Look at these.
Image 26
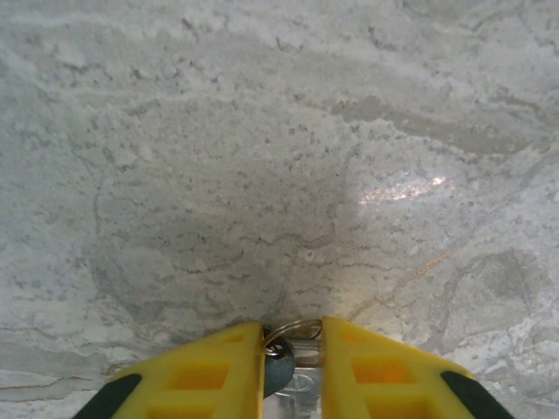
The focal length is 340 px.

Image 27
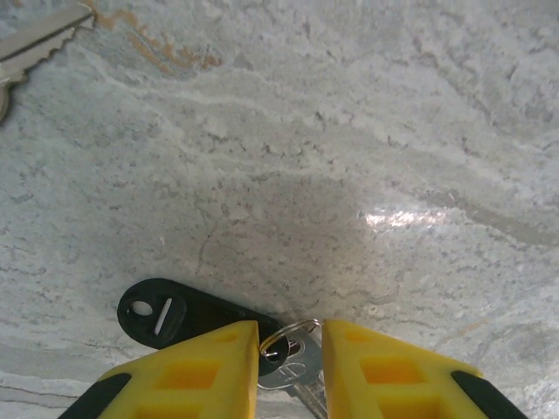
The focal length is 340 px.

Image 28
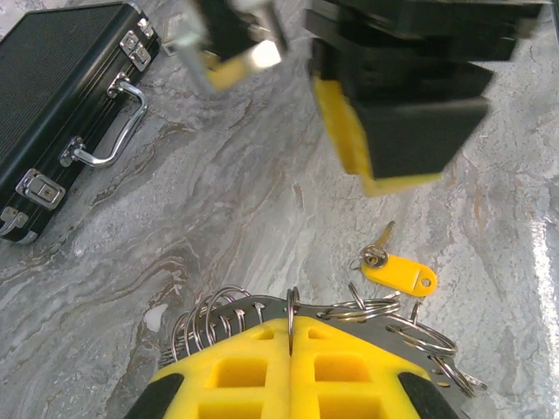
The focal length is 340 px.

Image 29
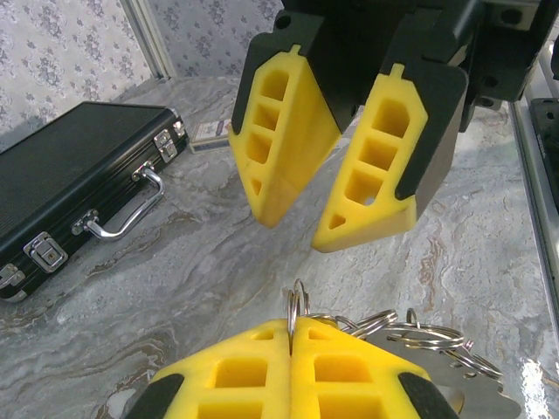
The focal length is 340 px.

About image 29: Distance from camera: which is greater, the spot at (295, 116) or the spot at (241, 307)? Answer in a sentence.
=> The spot at (241, 307), it's more distant.
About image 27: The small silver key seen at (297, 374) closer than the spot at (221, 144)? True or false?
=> False
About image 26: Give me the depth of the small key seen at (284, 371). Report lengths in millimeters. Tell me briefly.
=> Close to 93 mm.
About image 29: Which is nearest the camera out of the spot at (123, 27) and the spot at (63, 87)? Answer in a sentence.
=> Pretty sure it's the spot at (63, 87).
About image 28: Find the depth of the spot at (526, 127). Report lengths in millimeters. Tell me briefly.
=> 253 mm, roughly.
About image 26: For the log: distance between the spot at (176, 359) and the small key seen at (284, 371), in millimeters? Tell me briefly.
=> Roughly 34 mm.
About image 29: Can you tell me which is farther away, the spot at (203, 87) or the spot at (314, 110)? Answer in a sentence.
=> The spot at (203, 87) lies farther out.
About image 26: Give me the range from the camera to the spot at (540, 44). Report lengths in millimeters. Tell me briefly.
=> 71 mm.
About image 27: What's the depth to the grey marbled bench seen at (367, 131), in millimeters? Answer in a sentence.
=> The grey marbled bench seen at (367, 131) sits about 80 mm away.
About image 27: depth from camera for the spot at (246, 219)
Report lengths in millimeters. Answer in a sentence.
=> The spot at (246, 219) sits about 86 mm away.
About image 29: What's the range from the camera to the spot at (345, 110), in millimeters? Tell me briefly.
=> Roughly 160 mm from the viewpoint.
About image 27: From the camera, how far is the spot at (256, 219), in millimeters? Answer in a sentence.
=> The camera is 86 mm from the spot at (256, 219).
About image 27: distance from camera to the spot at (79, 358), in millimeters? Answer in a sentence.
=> It's 98 mm away.
